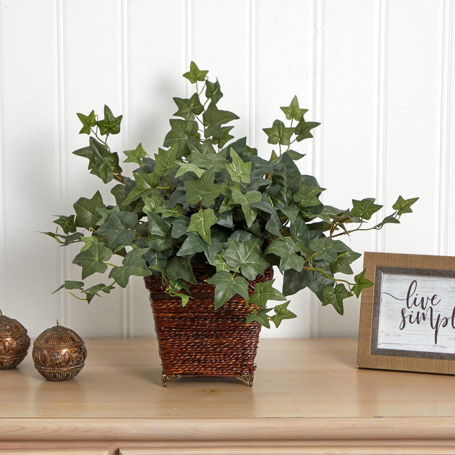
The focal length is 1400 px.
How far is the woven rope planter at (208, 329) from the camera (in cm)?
208.6
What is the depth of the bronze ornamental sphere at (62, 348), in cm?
210.9
